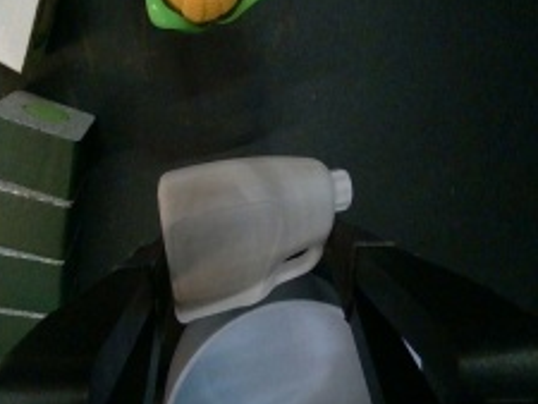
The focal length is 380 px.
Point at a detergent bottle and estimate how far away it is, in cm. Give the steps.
Position in the image: (249, 237)
Edges: (167, 247), (334, 219)
Apparent size = sqrt((334 - 167)^2 + (247 - 219)^2) = 169 px
True size ≈ 5.8 cm
Depth = focal length * true size / apparent size = 380 * 5.8 / 169 = 13.0 cm
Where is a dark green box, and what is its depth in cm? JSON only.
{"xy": [34, 218], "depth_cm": 15.9}
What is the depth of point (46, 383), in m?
0.071
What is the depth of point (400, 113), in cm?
21.1
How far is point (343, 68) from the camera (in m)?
0.200
